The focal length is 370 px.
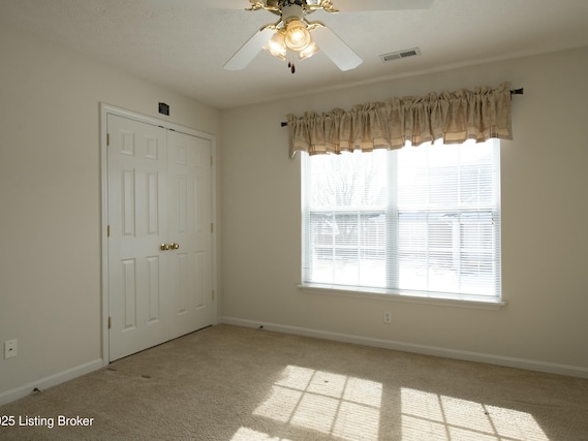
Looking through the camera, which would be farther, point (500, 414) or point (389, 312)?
point (389, 312)

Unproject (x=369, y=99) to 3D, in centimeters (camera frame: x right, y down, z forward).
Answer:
(73, -116, 350)

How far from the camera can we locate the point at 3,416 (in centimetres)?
233

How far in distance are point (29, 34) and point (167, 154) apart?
4.50 ft

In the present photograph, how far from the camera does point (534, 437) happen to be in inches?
78.7

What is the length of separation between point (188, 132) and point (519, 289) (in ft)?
11.3

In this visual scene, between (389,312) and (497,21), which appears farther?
(389,312)

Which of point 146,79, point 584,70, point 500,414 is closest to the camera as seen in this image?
point 500,414

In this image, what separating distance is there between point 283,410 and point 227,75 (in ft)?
9.11

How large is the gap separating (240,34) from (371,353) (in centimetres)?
283

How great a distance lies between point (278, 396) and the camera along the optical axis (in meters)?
2.53

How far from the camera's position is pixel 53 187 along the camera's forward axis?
2.76 metres

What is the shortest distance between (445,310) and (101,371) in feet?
9.52

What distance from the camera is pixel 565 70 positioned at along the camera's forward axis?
275 centimetres

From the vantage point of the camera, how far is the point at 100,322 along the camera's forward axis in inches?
122

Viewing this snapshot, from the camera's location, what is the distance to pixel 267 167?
13.3 ft

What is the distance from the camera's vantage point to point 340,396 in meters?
2.52

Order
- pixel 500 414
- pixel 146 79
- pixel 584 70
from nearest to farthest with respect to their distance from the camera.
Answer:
pixel 500 414 < pixel 584 70 < pixel 146 79

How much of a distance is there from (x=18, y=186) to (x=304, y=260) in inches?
97.2

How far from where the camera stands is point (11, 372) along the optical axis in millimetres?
2531

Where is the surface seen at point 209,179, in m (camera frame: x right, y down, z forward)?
(-0.96, -0.47, 4.22)

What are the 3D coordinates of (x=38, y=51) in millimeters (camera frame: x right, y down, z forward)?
(-1821, -1212, 2692)

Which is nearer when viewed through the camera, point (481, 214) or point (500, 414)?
point (500, 414)
